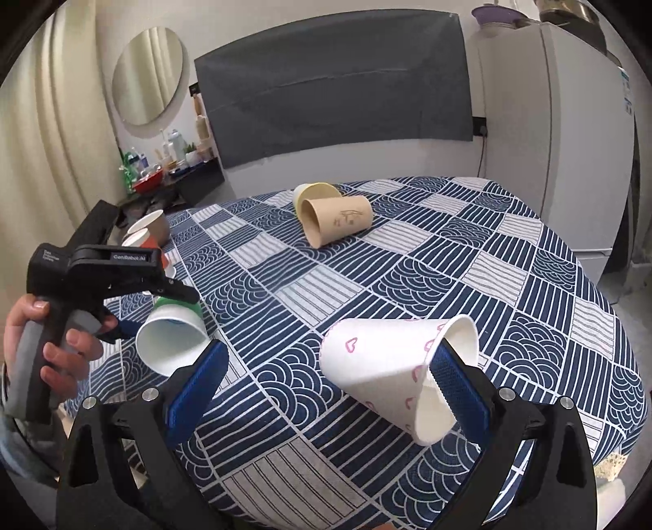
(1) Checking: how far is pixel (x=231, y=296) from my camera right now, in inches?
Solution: 11.8 inches
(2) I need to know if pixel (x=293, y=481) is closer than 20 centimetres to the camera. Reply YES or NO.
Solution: YES
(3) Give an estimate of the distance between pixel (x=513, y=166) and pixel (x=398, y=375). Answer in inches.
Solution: 37.6 inches
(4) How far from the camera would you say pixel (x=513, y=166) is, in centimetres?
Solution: 66.0 centimetres
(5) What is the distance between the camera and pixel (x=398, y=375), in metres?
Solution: 0.104 metres
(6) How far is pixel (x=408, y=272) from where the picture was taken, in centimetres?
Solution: 28.1 centimetres
